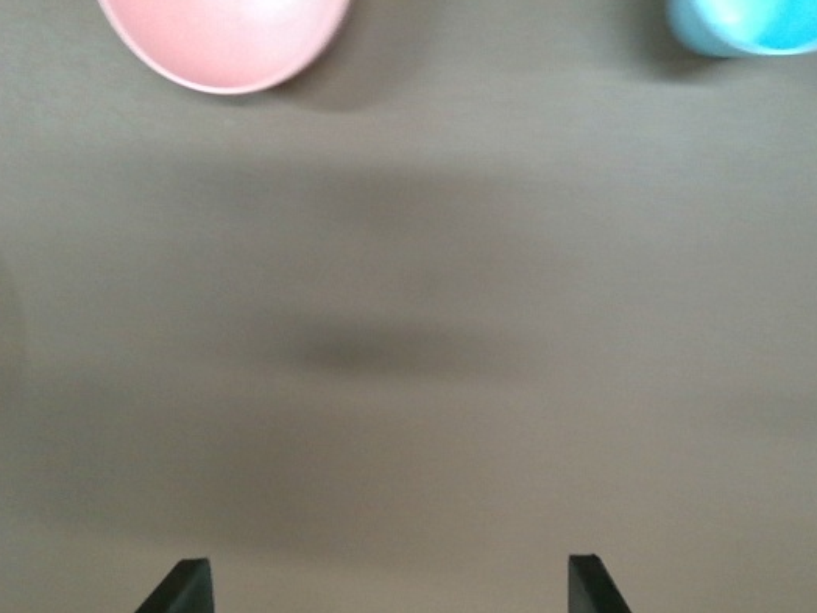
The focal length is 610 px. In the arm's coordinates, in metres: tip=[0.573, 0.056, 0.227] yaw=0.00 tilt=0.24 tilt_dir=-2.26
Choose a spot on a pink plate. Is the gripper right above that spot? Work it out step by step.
Pink plate: at (226, 30)
Where the gripper would land: (467, 330)
Error right in the image: about -0.134 m
Error up in the image: about 0.174 m
Image right, in the arm's axes = (cos(yaw), sin(yaw)) = (cos(0.00), sin(0.00)) = (1.000, 0.000)
Image up, in the arm's axes = (-sin(yaw), cos(yaw)) = (0.000, 1.000)
Move = error right * image right + error up * image up = -0.134 * (1.000, 0.000) + 0.174 * (0.000, 1.000) = (-0.134, 0.174) m
Goal = tip + move = (0.573, 0.056) + (-0.134, 0.174) = (0.439, 0.230) m
Distance to move = sqrt((-0.134)^2 + 0.174^2) = 0.220 m
Lined up (within 0.02 m)? 0.220 >= 0.02, so no
